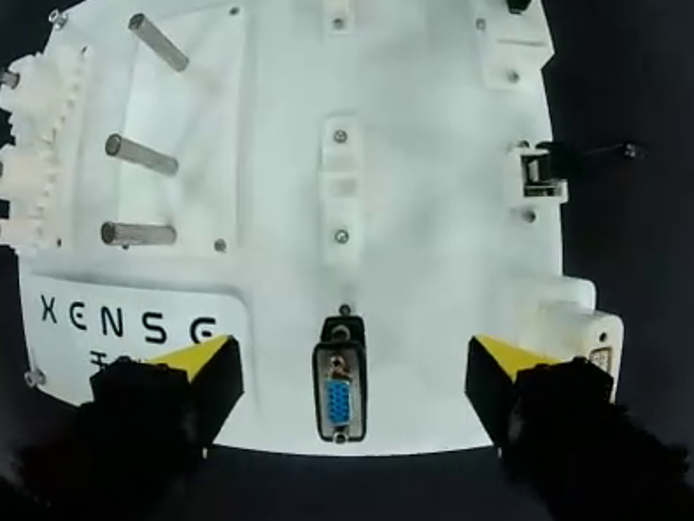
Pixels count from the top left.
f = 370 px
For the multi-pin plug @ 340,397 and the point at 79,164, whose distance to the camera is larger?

The point at 79,164

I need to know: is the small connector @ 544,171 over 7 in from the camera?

No

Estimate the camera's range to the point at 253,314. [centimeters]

Approximately 15.3 cm

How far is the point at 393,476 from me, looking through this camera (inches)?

Approximately 6.1 in

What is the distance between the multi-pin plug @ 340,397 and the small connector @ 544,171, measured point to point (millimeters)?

Approximately 100 mm

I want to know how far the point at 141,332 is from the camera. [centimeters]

Approximately 15.8 cm

